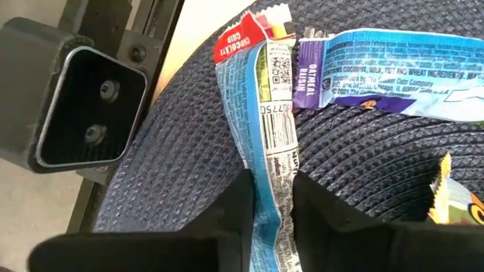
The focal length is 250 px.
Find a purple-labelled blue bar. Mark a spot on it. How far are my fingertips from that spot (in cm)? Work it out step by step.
Where the fingertips would meet: at (267, 178), depth ≈ 10.9 cm
Purple-labelled blue bar: at (386, 63), depth ≈ 9.4 cm
Forward = object depth - fingertip depth = 9.4 - 10.9 = -1.5 cm
Right of the fingertips ≈ 4.4 cm
Down from the fingertips ≈ -4.7 cm
Total distance = sqrt(forward^2 + right^2 + down^2) = sqrt((-1.5)^2 + 4.4^2 + (-4.7)^2) = 6.6 cm
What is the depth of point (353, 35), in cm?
9.7
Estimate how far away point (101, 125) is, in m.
0.10
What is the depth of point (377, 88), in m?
0.10
